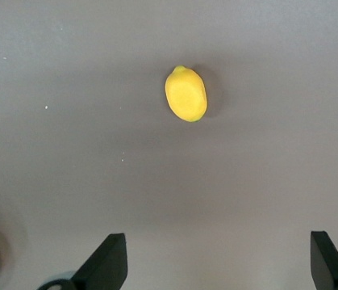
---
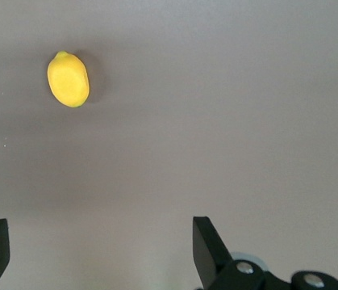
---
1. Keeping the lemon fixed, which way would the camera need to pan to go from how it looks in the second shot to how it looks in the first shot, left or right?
Left.
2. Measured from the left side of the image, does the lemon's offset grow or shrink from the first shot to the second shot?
Shrink.
